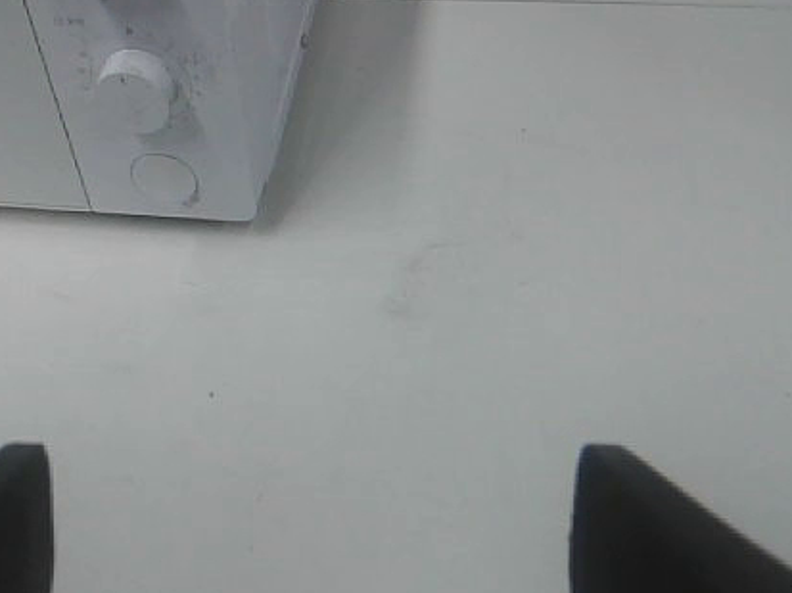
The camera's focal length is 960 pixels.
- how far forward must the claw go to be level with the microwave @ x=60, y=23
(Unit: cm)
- 34.7 cm.
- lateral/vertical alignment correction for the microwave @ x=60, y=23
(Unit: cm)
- Left by 10.8 cm, up by 1.7 cm.
